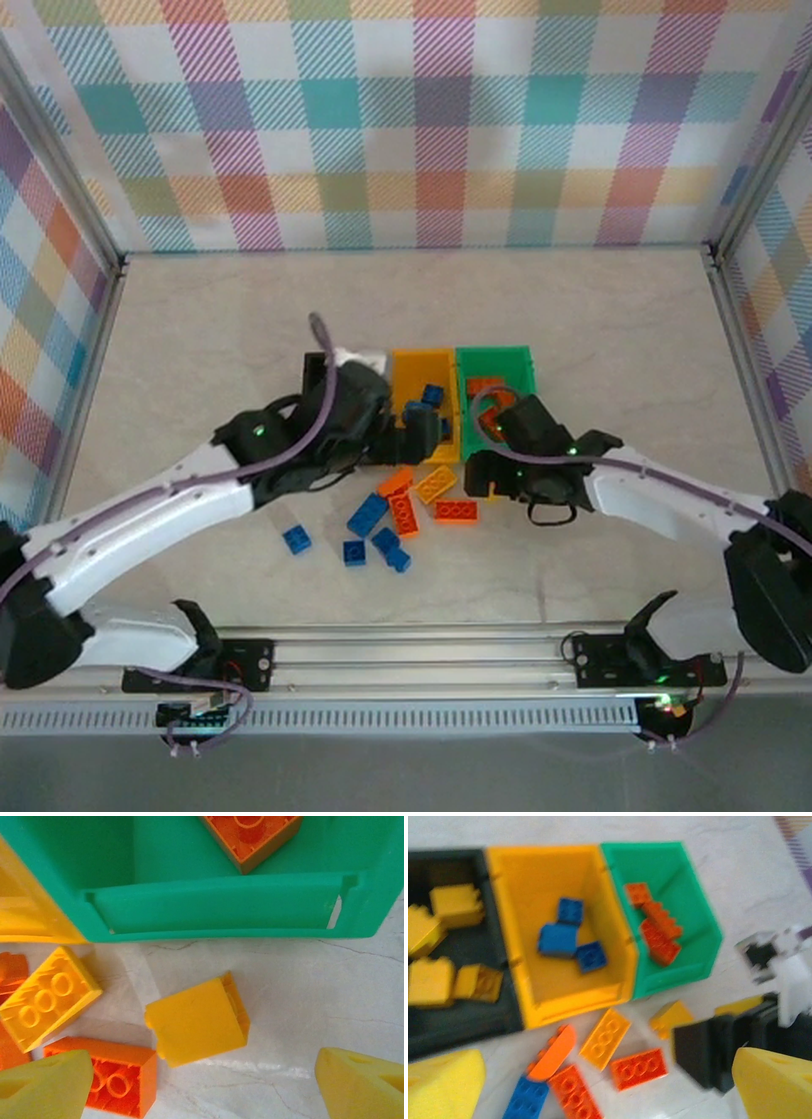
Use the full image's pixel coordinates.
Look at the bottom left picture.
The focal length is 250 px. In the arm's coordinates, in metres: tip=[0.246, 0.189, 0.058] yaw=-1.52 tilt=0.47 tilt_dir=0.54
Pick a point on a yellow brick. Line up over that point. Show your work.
Yellow brick: at (197, 1021)
Spot straight below the gripper: (211, 1047)
Error right in the image ≈ -0.005 m
Error up in the image ≈ 0.011 m
Image right, in the arm's axes = (cos(yaw), sin(yaw)) = (cos(-1.52), sin(-1.52)) = (0.051, -0.999)
Image up, in the arm's axes = (-sin(yaw), cos(yaw)) = (0.999, 0.051)
Move = error right × image right + error up × image up = -0.005 × (0.051, -0.999) + 0.011 × (0.999, 0.051) = (0.011, 0.006) m
New position = tip + move = (0.246, 0.189) + (0.011, 0.006) = (0.257, 0.195) m
Length of the move = √(0.011² + 0.006²) = 0.013 m
Lined up to begin with (within 0.02 m)? 0.013 < 0.02, so yes
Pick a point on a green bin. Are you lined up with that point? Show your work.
Green bin: at (220, 904)
Spot straight below the gripper: (211, 1047)
Error right in the image ≈ 0.007 m
Error up in the image ≈ 0.058 m
Image right, in the arm's axes = (cos(yaw), sin(yaw)) = (cos(-1.52), sin(-1.52)) = (0.051, -0.999)
Image up, in the arm's axes = (-sin(yaw), cos(yaw)) = (0.999, 0.051)
Move = error right × image right + error up × image up = 0.007 × (0.051, -0.999) + 0.058 × (0.999, 0.051) = (0.058, -0.004) m
New position = tip + move = (0.246, 0.189) + (0.058, -0.004) = (0.304, 0.185) m
Length of the move = √(0.058² + (-0.004)²) = 0.058 m
Lined up (within 0.02 m)? 0.058 ≥ 0.02, so no
